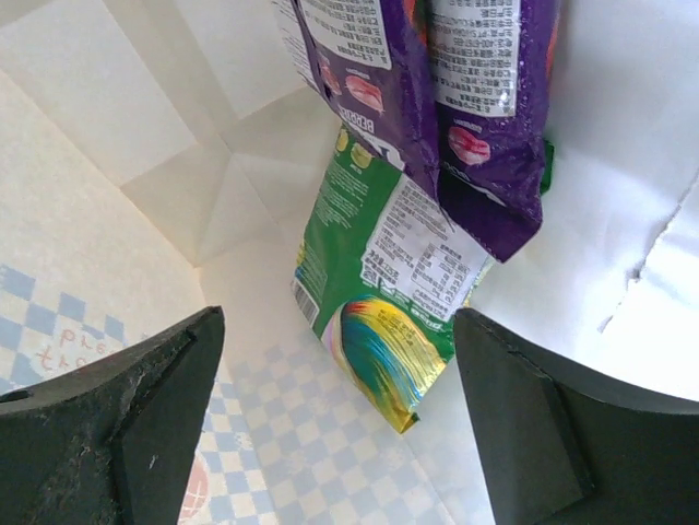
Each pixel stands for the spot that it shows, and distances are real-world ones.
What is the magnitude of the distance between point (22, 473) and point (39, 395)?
2.6 centimetres

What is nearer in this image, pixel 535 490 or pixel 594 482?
pixel 594 482

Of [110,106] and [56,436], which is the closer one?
[56,436]

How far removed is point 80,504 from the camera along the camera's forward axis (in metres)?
0.070

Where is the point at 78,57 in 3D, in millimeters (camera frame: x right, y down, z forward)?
(-190, -146, 296)

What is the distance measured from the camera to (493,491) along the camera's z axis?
0.376 feet

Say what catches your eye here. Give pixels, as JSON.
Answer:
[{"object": "green packet", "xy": [382, 284]}]

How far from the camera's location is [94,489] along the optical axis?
0.241ft

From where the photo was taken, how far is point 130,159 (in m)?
0.374

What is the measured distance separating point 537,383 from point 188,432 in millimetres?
92

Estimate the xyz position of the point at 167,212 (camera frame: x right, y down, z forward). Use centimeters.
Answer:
(-18.3, -5.4, 43.0)

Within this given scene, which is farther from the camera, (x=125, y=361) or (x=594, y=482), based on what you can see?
(x=125, y=361)

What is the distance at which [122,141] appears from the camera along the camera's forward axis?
358 mm

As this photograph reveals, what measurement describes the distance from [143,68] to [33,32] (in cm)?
7.0

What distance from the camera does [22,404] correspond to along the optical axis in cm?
7.4

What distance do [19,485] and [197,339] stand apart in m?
0.069

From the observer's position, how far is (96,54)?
302 millimetres

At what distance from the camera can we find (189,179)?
1.372 ft
